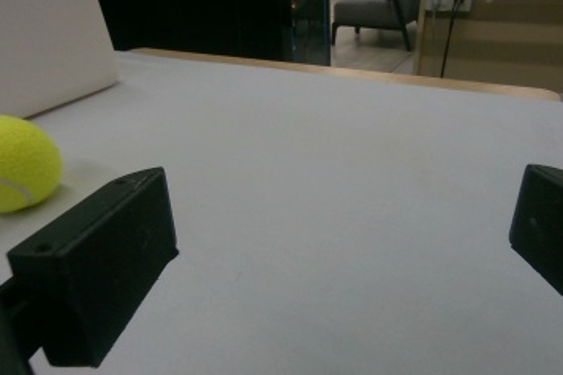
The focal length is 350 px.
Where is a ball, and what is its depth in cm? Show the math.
Position in the image: (16, 163)
Endpoints: (22, 119), (22, 208)
Size in the image = 208 - 119 = 89 px
Physical size ≈ 6.1 cm
Distance = focal length × physical size / size in the image = 350 × 6.1 / 89 = 24.0 cm
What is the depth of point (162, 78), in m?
0.513
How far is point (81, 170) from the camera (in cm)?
29.7
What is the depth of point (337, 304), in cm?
17.1
